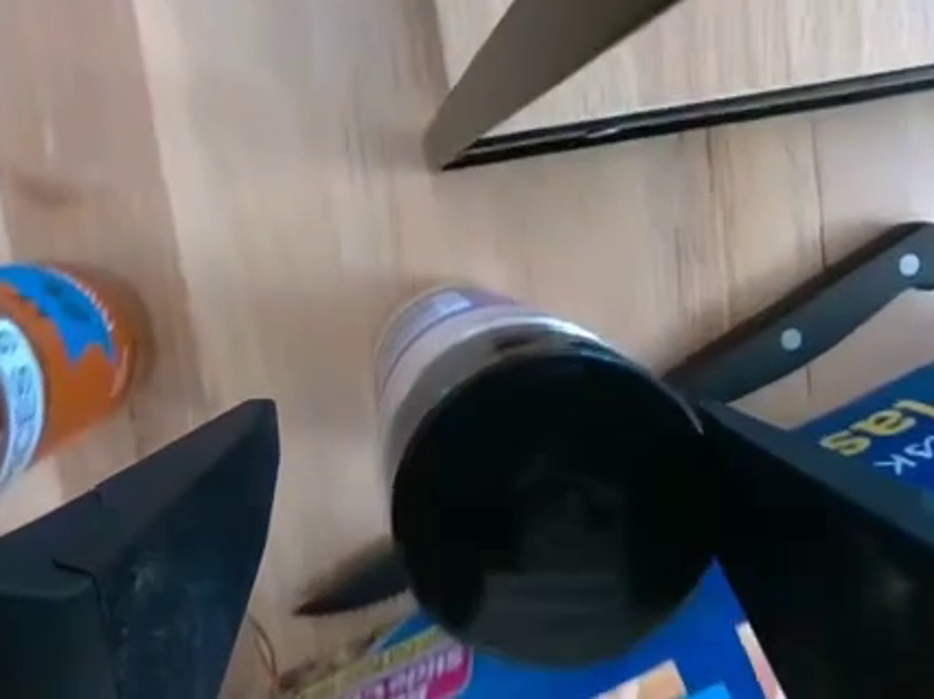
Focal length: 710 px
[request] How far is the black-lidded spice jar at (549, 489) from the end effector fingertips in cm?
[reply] 2.2 centimeters.
